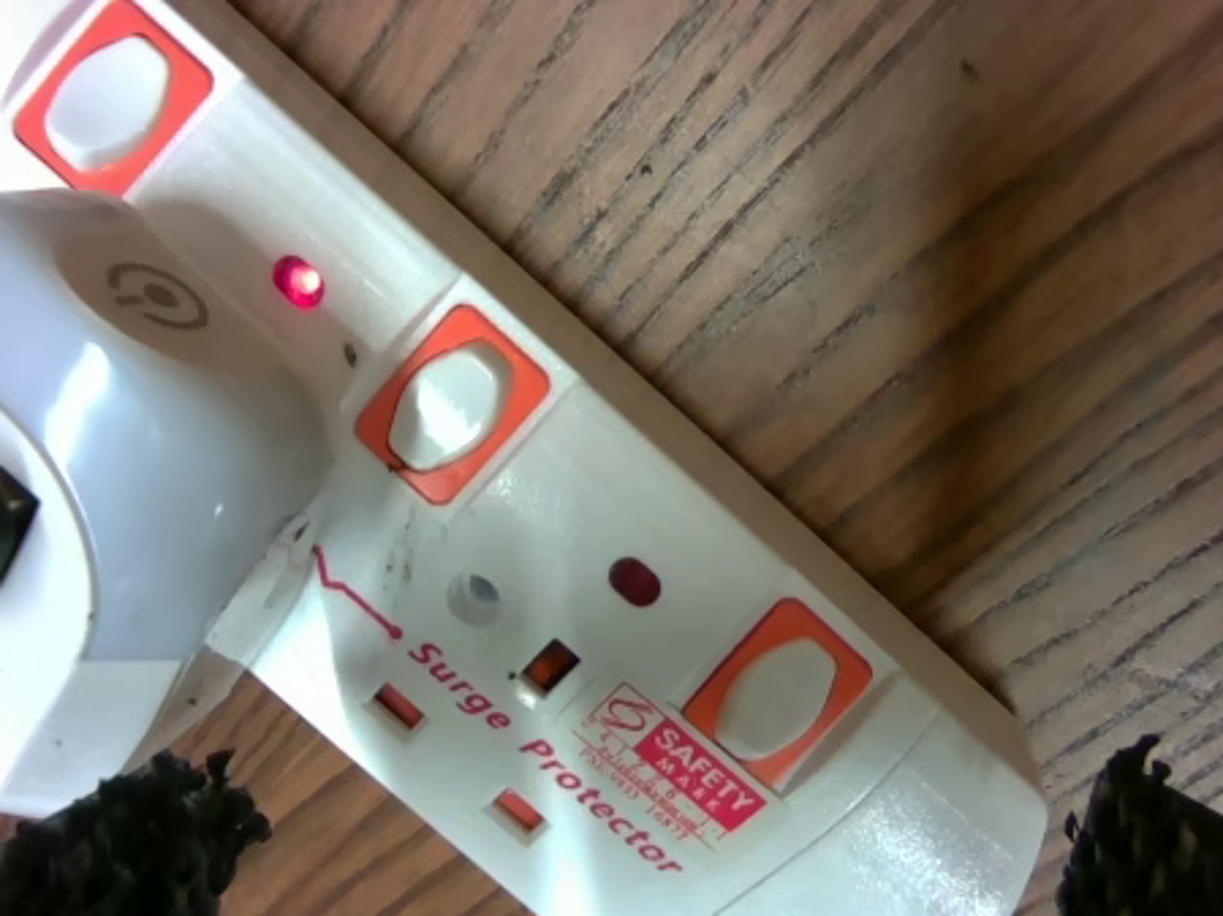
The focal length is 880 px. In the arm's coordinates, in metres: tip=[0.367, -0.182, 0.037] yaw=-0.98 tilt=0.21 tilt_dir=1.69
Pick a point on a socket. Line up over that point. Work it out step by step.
Socket: pixel (694, 678)
Where the gripper would land: (686, 708)
Offset right in the image ≈ 0.001 m
Offset up in the image ≈ 0.004 m
Image right, in the arm's axes = (cos(yaw), sin(yaw)) = (cos(-0.98), sin(-0.98)) = (0.557, -0.830)
Image up, in the arm's axes = (-sin(yaw), cos(yaw)) = (0.830, 0.557)
Move = offset right × image right + offset up × image up = 0.001 × (0.557, -0.830) + 0.004 × (0.830, 0.557) = (0.004, 0.001) m
New position = tip + move = (0.367, -0.182) + (0.004, 0.001) = (0.371, -0.181) m
Distance to move = √(0.004² + 0.001²) = 0.004 m
Lined up before moving (within 0.02 m)? 0.004 < 0.02, so yes
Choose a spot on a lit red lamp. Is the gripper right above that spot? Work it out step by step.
Lit red lamp: pixel (297, 281)
Where the gripper would land: (686, 708)
Offset right in the image ≈ -0.049 m
Offset up in the image ≈ 0.052 m
Image right, in the arm's axes = (cos(yaw), sin(yaw)) = (cos(-0.98), sin(-0.98)) = (0.557, -0.830)
Image up, in the arm's axes = (-sin(yaw), cos(yaw)) = (0.830, 0.557)
Move = offset right × image right + offset up × image up = -0.049 × (0.557, -0.830) + 0.052 × (0.830, 0.557) = (0.016, 0.070) m
New position = tip + move = (0.367, -0.182) + (0.016, 0.070) = (0.383, -0.112) m
Distance to move = √(0.016² + 0.070²) = 0.072 m
Lined up (within 0.02 m)? 0.072 ≥ 0.02, so no
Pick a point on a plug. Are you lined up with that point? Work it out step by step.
Plug: pixel (55, 466)
Where the gripper would land: (686, 708)
Offset right in the image ≈ -0.053 m
Offset up in the image ≈ 0.040 m
Image right, in the arm's axes = (cos(yaw), sin(yaw)) = (cos(-0.98), sin(-0.98)) = (0.557, -0.830)
Image up, in the arm's axes = (-sin(yaw), cos(yaw)) = (0.830, 0.557)
Move = offset right × image right + offset up × image up = -0.053 × (0.557, -0.830) + 0.040 × (0.830, 0.557) = (0.004, 0.066) m
New position = tip + move = (0.367, -0.182) + (0.004, 0.066) = (0.371, -0.116) m
Distance to move = √(0.004² + 0.066²) = 0.066 m
Lined up (within 0.02 m)? 0.066 ≥ 0.02, so no
